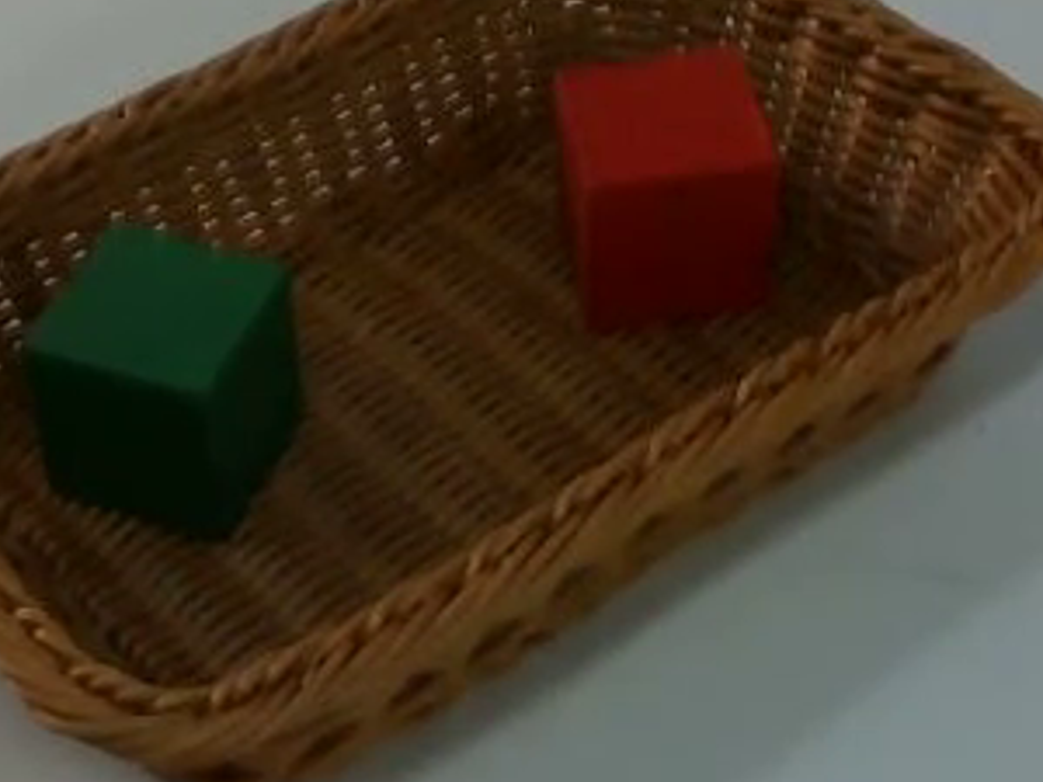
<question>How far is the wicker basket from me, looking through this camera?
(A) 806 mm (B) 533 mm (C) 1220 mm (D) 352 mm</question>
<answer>(B)</answer>
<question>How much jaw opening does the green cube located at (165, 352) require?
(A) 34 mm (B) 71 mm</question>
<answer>(B)</answer>
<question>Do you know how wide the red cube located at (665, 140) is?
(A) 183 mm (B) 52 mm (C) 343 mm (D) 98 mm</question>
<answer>(B)</answer>
